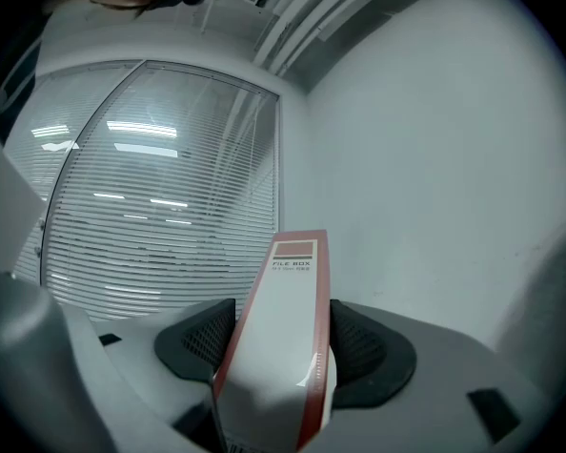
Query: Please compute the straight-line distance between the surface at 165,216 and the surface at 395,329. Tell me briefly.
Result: Best guess: 66.8 centimetres.
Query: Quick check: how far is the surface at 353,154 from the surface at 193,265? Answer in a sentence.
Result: The distance is about 93.0 centimetres.
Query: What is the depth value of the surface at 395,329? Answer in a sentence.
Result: The camera is 4.2 centimetres from the surface at 395,329.
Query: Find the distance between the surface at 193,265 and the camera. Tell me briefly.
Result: Estimated at 49.7 centimetres.
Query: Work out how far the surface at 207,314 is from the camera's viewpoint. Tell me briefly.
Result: Around 6.2 centimetres.
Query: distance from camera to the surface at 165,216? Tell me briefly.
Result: Looks like 47.0 centimetres.
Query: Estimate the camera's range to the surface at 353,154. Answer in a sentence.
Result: The surface at 353,154 sits about 69.0 centimetres away.
